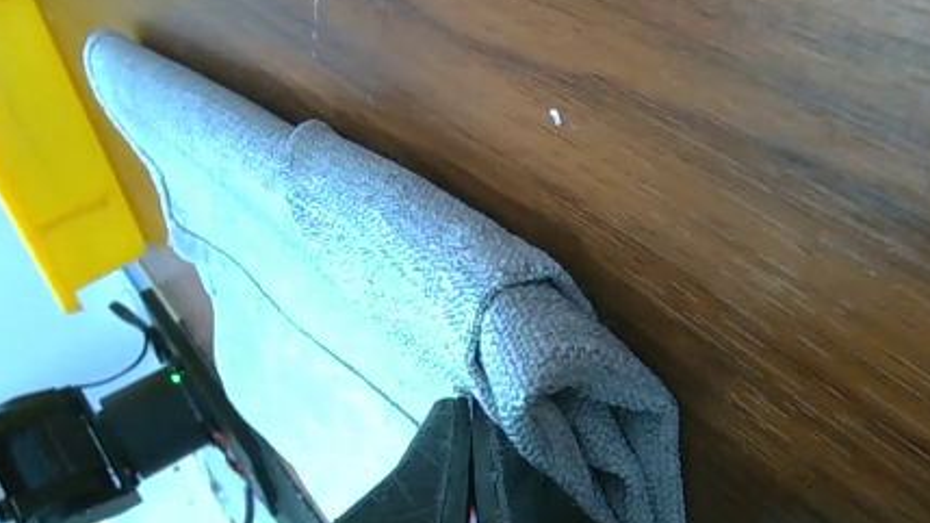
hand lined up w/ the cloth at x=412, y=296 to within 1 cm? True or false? false
